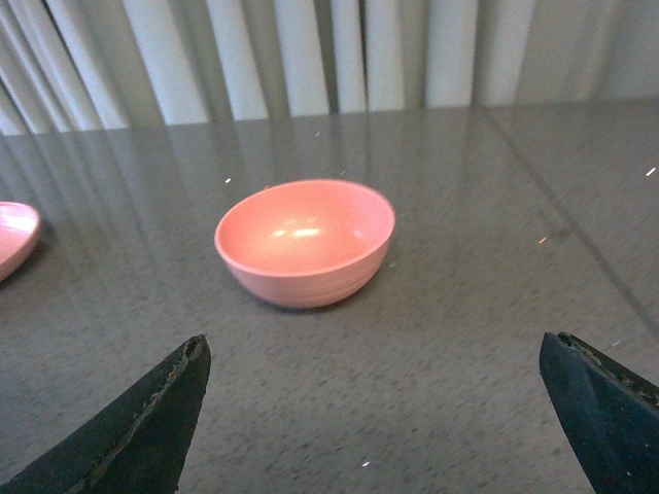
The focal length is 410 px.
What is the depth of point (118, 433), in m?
0.067
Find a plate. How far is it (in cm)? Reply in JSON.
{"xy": [12, 236], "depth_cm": 43.7}
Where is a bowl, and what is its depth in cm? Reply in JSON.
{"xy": [306, 242], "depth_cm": 38.0}
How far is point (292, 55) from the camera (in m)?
0.659
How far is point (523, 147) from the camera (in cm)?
52.0
